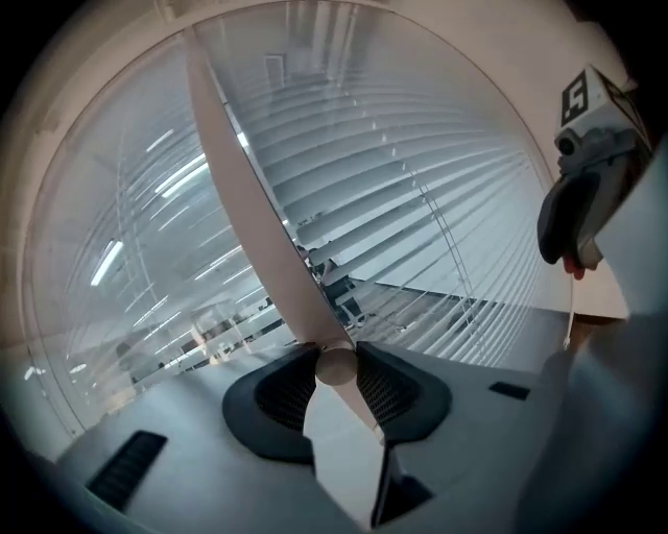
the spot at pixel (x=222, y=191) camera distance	10.2 cm
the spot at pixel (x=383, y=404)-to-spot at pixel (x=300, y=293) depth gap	4.2 cm
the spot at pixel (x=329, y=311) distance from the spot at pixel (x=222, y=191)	12.5 cm
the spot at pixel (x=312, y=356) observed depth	9.4 cm
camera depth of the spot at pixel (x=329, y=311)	11.2 cm
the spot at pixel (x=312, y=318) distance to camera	11.3 cm
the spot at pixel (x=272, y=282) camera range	11.5 cm
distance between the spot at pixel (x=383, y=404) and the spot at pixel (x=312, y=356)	5.2 cm
